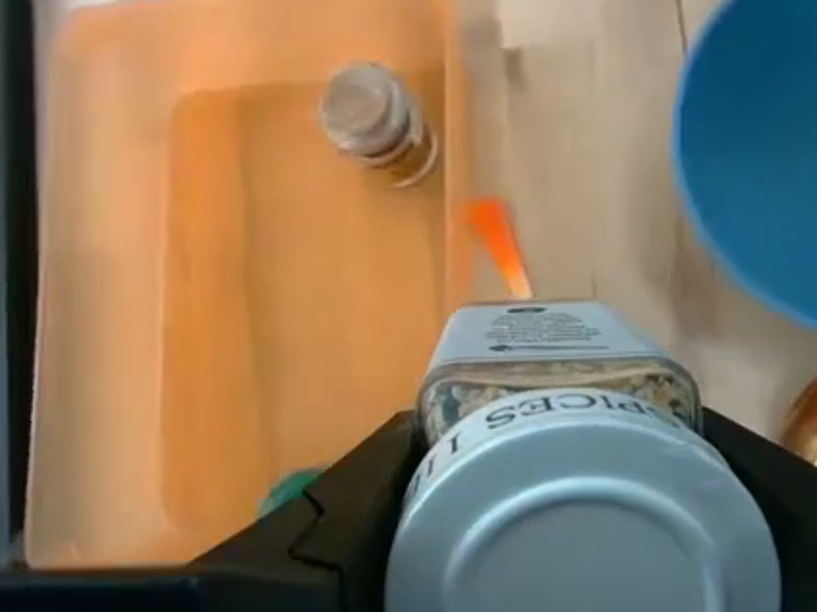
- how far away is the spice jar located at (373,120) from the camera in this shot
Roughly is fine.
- I'd estimate 261 mm.
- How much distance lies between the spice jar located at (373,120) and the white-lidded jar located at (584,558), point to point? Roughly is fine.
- The distance is about 231 mm.
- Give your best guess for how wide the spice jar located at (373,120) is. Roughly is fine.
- Looks like 38 mm.
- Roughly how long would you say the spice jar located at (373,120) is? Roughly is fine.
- It's 61 mm long.
